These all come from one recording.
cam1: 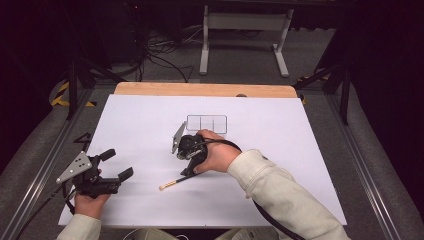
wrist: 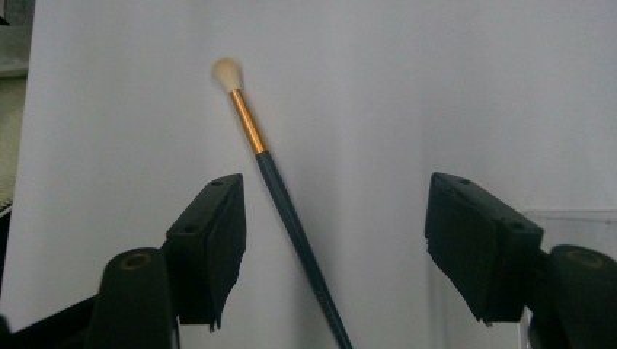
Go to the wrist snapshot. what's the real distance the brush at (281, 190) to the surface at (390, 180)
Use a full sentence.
As the crow flies, the brush at (281, 190) to the surface at (390, 180) is 5.6 cm.
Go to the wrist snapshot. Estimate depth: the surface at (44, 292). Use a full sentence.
The surface at (44, 292) has a depth from the camera of 15.3 cm.
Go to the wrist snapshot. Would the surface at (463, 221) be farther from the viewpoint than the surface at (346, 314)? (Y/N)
N.
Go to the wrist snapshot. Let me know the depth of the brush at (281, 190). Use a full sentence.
Seen from the camera, the brush at (281, 190) lies at a depth of 15.5 cm.
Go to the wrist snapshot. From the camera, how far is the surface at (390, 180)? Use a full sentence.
From the lens, the surface at (390, 180) is about 16.2 cm away.
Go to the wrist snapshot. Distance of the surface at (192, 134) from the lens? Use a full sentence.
The range from the camera to the surface at (192, 134) is 16.3 cm.
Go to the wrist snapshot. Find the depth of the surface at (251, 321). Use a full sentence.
The distance between the camera and the surface at (251, 321) comes out to 15.4 cm.
